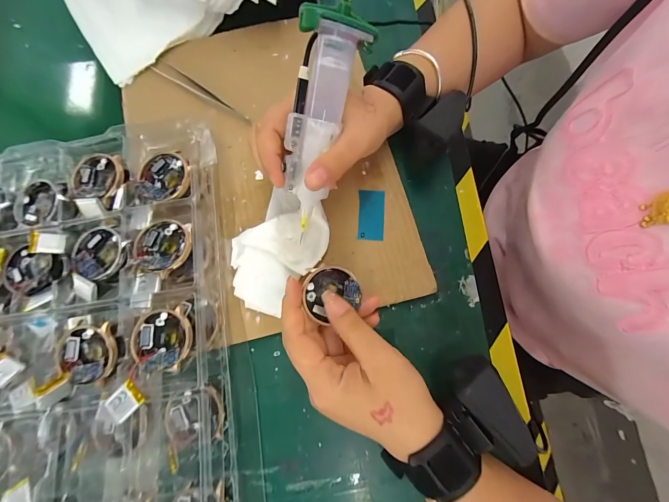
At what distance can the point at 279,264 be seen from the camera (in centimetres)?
25.8

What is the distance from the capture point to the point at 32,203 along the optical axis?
27.5cm

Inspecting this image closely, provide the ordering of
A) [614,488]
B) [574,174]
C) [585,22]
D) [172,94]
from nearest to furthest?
[574,174], [585,22], [172,94], [614,488]

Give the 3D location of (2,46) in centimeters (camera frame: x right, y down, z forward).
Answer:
(-61.8, -38.0, 56.5)

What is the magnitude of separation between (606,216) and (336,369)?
8.41 inches

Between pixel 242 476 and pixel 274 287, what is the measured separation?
0.15 metres

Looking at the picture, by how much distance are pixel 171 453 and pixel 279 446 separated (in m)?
0.08

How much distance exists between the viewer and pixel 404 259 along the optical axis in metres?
0.28

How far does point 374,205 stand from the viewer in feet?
0.94

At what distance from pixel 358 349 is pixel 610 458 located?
3.753ft

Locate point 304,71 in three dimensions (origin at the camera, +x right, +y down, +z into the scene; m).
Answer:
(-0.019, -0.116, 0.196)

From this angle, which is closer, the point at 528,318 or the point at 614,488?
the point at 528,318

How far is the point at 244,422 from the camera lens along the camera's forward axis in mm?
249

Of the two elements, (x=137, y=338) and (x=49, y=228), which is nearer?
(x=137, y=338)

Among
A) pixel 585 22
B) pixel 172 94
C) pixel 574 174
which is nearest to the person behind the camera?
pixel 574 174

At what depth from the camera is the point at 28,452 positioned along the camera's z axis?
0.796 feet

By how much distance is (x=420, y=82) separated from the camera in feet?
0.86

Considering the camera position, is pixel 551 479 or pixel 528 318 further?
pixel 528 318

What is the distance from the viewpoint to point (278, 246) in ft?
0.85

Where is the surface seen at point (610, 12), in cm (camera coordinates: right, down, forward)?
(21.6, -18.7, 23.8)

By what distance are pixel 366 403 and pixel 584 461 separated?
111.7cm

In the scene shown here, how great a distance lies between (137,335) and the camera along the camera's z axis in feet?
0.76

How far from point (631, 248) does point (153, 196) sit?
0.34 metres
